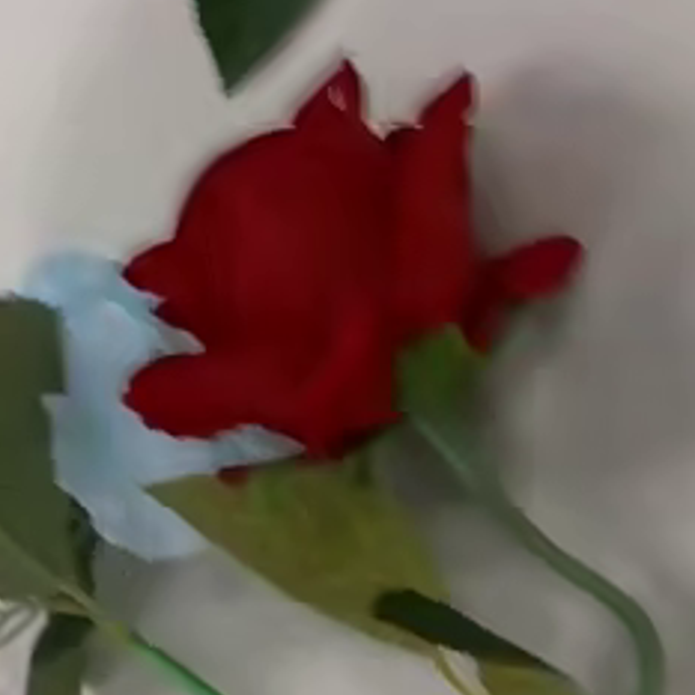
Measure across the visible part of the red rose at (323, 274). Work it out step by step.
Physical size ~ 7.8 cm
Endpoints: (137, 414), (467, 168)
Size in the image = sqrt((467 - 137)**2 + (414 - 168)**2) = 412 px
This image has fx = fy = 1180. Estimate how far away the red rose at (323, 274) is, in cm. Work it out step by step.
Depth = focal length * physical size / size in the image = 1180 * 7.8 / 412 = 22.3 cm
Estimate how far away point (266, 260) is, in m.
0.215
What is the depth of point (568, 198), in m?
0.233
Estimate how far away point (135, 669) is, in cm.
38.5
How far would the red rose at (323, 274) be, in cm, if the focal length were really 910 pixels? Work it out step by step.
Depth = focal length * physical size / size in the image = 910 * 7.8 / 412 = 17.2 cm
